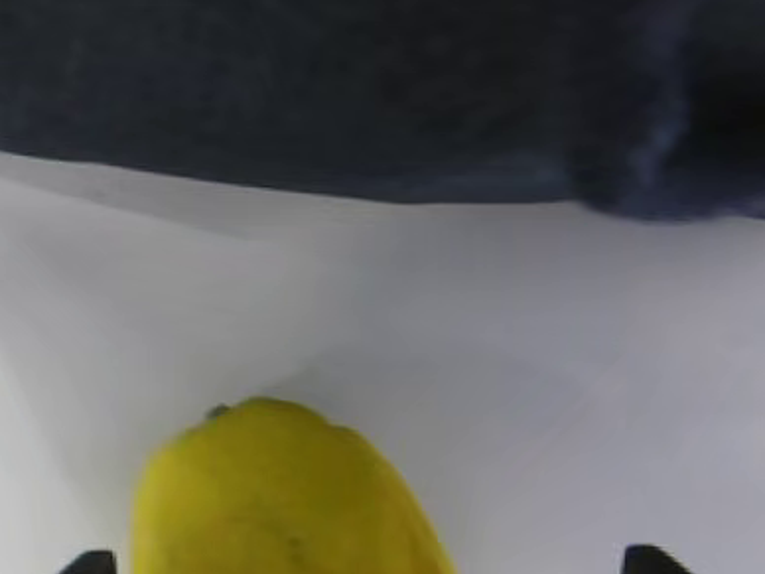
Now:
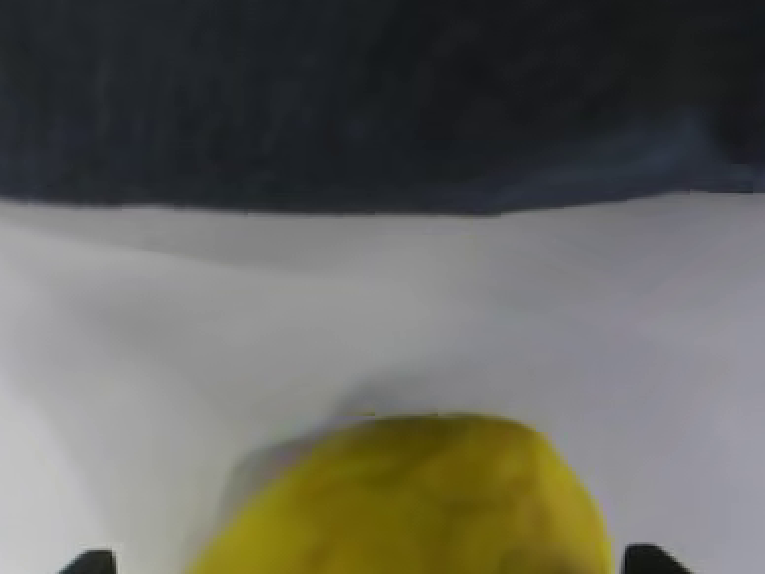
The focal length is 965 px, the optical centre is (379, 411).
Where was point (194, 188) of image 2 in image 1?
[147, 154]
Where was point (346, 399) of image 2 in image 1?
[273, 358]
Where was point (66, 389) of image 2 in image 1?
[13, 326]
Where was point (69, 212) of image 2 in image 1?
[29, 161]
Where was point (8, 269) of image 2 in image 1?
out of view
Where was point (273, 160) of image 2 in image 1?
[221, 139]
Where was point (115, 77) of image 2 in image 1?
[83, 53]
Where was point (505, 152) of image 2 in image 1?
[426, 154]
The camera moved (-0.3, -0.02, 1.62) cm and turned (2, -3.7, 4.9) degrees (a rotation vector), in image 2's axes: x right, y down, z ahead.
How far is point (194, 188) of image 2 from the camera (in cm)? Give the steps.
Match in image 1: (147, 154)
Lens distortion: small
Without the rotation = (147, 154) rotated by (-2, 3.7, -4.9) degrees = (194, 211)
Disparity in y = 211 - 188 = 23 px
Pixels from centre = 211 - 411 = -200 px
Depth = (focal length · move down - pixels from centre · move ahead) / disparity = (965 · (-0.02) - (-200) · 1.62) / 23 = (-19.3 - (-324)) / 23 = 304.7 / 23 = 13.2 cm
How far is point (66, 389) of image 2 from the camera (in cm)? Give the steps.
Match in image 1: (13, 326)
Lens distortion: small
Without the rotation = (13, 326) rotated by (-2, 3.7, -4.9) degrees = (79, 389)
Disparity in x = 79 - 66 = 13 px
Pixels from centre = 79 - 379 = -300 px
Depth = (focal length · move right - pixels from centre · move ahead) / disparity = (965 · (-0.3) - (-300) · 1.62) / 13 = (-289.5 - (-486)) / 13 = 196.5 / 13 = 15.1 cm
